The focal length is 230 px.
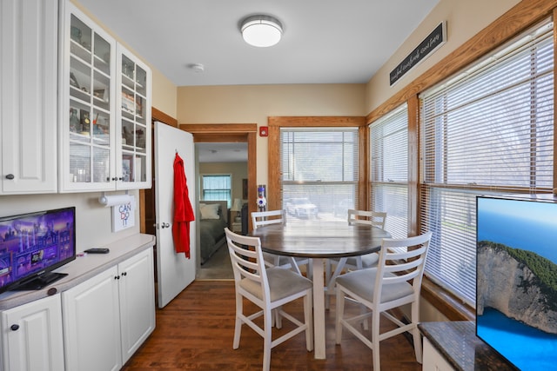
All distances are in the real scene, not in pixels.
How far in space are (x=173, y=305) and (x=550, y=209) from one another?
9.78 ft

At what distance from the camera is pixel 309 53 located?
2.35m

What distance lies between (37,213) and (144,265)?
2.85 feet

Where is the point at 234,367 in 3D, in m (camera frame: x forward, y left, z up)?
(1.69, 0.32, -1.32)

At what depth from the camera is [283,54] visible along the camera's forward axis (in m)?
2.36

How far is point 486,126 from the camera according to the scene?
1.37 metres

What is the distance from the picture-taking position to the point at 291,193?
10.7ft

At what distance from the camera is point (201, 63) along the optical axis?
100 inches

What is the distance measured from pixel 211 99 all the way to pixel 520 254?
3243mm

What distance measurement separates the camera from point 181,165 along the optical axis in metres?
2.78

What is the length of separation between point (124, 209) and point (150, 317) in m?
0.96

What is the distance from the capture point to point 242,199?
7.28m

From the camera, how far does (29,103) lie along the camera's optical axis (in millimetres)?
1123

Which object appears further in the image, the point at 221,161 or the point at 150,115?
the point at 221,161

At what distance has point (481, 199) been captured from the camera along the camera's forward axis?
956mm

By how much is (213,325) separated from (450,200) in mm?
2261

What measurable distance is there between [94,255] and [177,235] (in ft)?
3.68

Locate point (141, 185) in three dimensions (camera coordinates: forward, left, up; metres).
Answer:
(2.03, 1.19, 0.00)

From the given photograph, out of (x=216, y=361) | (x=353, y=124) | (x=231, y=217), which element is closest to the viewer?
(x=216, y=361)

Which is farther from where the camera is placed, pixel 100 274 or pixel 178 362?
pixel 178 362

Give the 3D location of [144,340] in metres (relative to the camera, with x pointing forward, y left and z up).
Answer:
(1.92, 1.10, -1.28)

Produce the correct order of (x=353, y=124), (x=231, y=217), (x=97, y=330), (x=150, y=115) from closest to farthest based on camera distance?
(x=97, y=330), (x=150, y=115), (x=353, y=124), (x=231, y=217)

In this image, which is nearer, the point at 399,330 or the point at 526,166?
the point at 526,166
